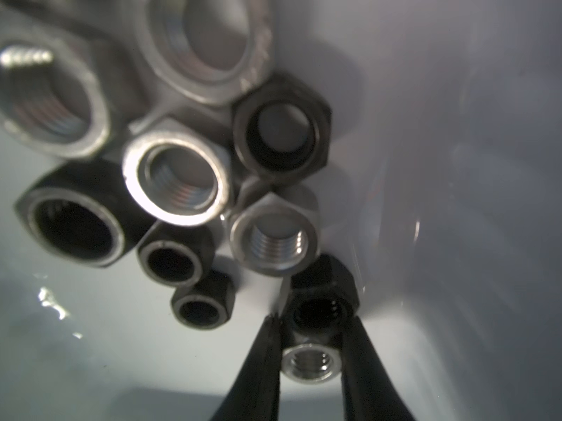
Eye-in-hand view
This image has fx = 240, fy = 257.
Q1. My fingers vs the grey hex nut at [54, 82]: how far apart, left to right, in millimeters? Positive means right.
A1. -55

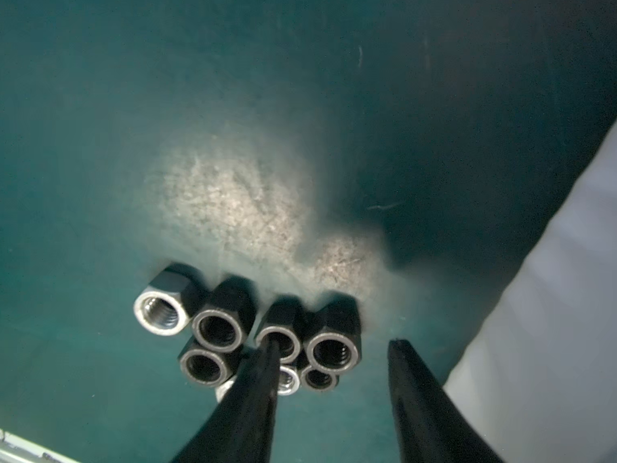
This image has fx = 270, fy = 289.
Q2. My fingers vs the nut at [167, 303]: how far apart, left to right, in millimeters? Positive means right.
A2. -74

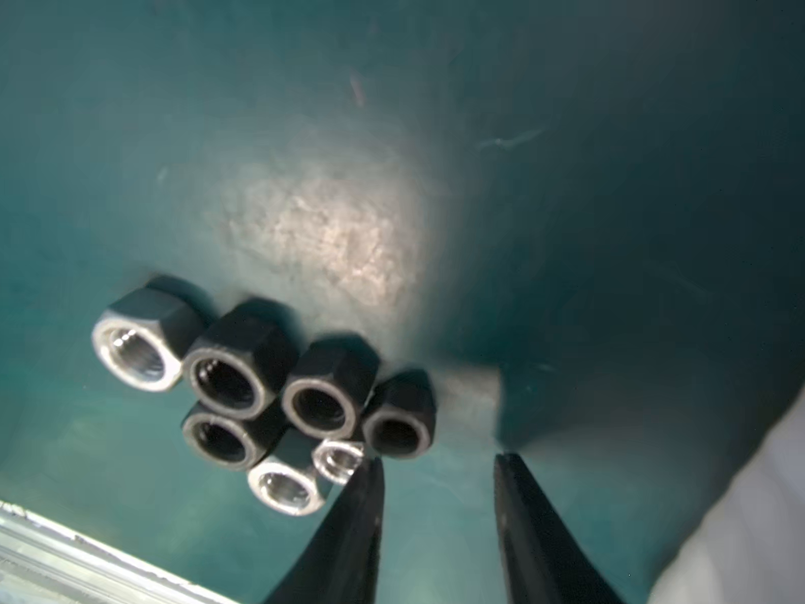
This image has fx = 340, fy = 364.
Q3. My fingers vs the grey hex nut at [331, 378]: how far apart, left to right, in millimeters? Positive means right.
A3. -25

